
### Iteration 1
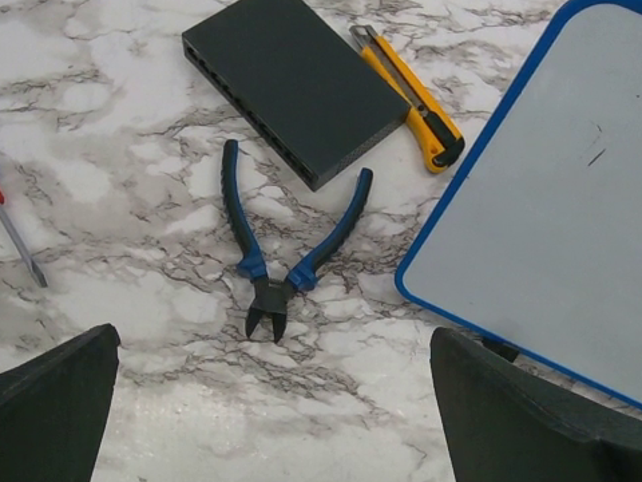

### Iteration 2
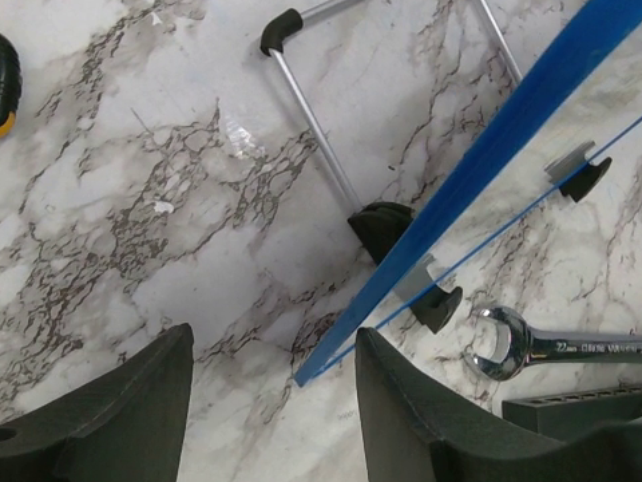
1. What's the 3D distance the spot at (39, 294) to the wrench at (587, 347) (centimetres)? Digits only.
30.8
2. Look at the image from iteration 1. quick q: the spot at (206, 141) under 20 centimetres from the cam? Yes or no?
no
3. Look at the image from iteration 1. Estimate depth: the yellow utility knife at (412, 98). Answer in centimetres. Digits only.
43.2
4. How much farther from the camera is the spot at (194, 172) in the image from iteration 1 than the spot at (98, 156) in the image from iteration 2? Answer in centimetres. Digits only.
17.3
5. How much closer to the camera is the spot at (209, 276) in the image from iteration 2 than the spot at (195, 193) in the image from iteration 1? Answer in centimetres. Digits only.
15.2
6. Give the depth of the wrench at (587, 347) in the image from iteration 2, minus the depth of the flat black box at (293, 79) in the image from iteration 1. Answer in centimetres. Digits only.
-8.1
